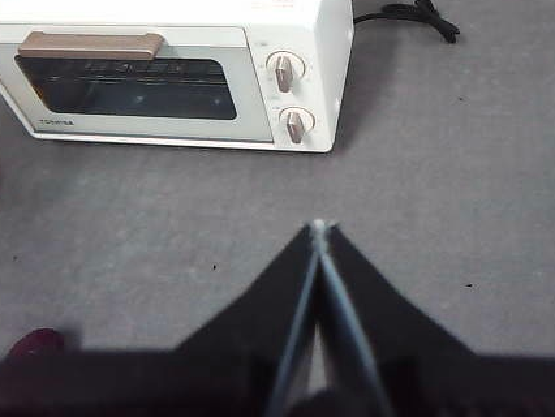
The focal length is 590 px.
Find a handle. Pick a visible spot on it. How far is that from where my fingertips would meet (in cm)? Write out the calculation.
Where the fingertips would meet: pixel (323, 237), depth ~ 13.4 cm
Handle: pixel (41, 44), depth ~ 54.6 cm
Ahead = object depth - fingertip depth = 54.6 - 13.4 = 41.2 cm
Right of the fingertips ~ -26.2 cm
Down from the fingertips ~ -10.0 cm
Total distance = sqrt(ahead**2 + right**2 + down**2) = sqrt(41.2**2 + (-26.2)**2 + (-10.0)**2) = 49.8 cm
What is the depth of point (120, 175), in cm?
67.4
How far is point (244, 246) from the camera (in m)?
0.598
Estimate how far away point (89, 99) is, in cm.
65.9
